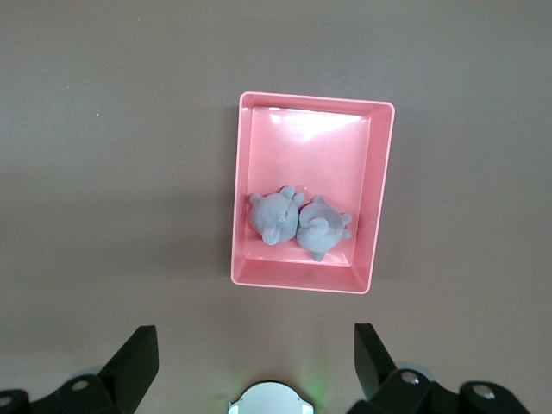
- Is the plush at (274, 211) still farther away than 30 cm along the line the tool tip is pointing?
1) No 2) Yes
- 2
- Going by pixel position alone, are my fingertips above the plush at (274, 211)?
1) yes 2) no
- 2
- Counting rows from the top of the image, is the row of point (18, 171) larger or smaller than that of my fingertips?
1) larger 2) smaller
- 2
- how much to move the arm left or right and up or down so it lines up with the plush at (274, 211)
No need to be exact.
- 1 cm right; 0 cm up
